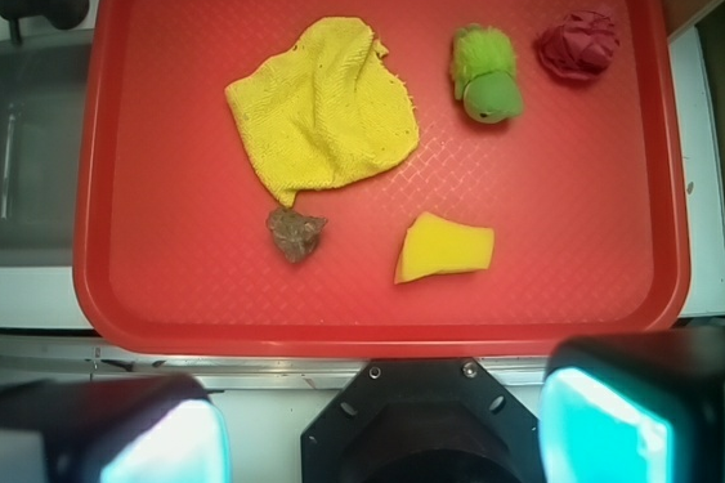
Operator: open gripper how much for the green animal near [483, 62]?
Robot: 4.1 cm
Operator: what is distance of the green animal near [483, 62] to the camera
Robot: 27.1 cm
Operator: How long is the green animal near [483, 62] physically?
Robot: 6.7 cm
